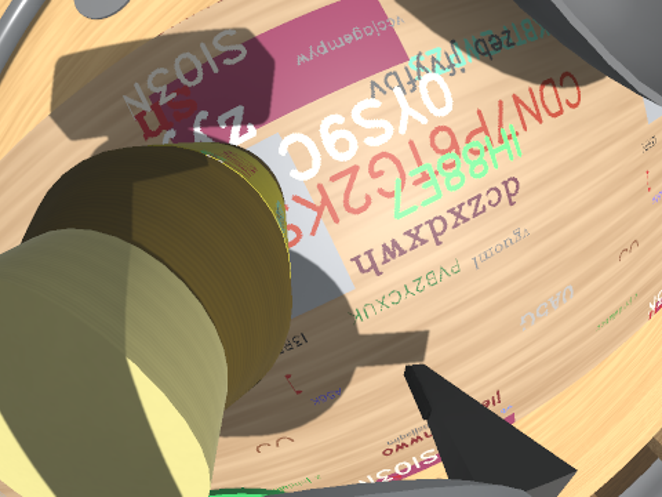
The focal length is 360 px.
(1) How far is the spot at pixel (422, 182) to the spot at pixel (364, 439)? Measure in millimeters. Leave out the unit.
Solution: 113
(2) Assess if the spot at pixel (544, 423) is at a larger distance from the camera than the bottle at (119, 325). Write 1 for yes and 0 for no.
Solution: 1
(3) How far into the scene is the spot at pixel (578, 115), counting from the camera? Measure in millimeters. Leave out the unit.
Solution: 116
